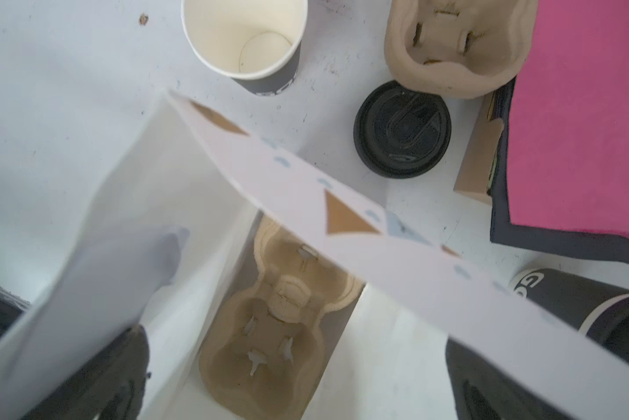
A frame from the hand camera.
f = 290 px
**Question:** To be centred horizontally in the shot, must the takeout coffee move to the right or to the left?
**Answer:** left

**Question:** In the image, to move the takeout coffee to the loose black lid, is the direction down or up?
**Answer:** up

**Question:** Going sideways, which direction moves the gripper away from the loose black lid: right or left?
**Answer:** left

